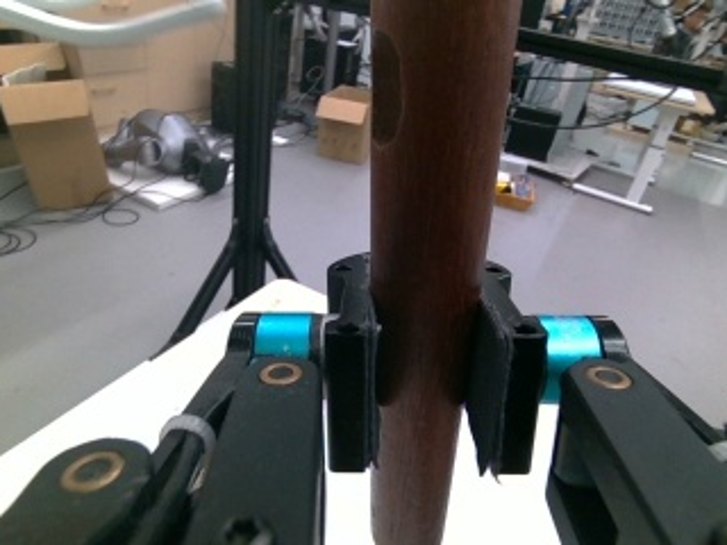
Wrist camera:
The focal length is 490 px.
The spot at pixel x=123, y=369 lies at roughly 4.5 ft from the camera.
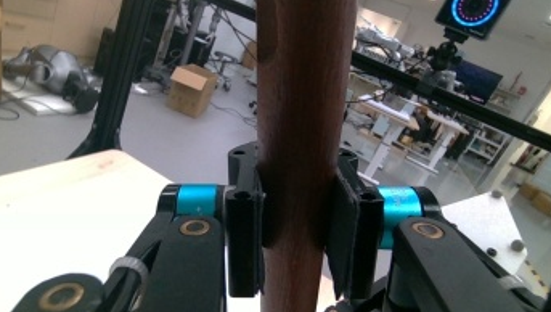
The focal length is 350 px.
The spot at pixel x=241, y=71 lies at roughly 16.8 ft from the camera.
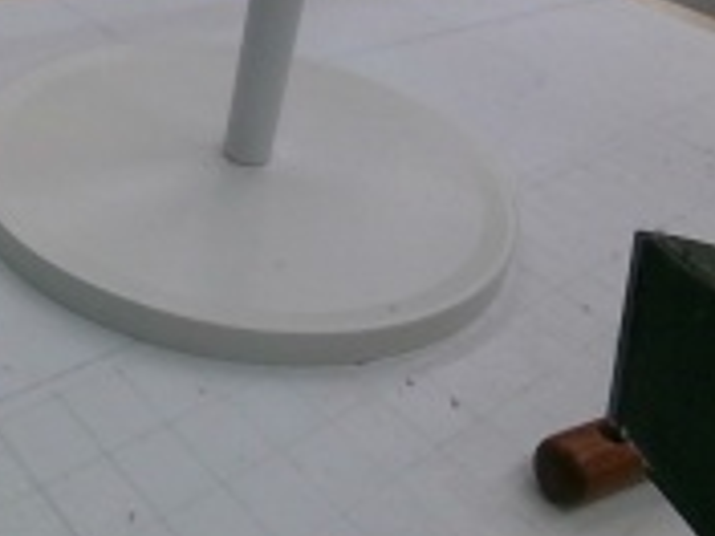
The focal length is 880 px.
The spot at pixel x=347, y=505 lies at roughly 0.8 ft from the camera.
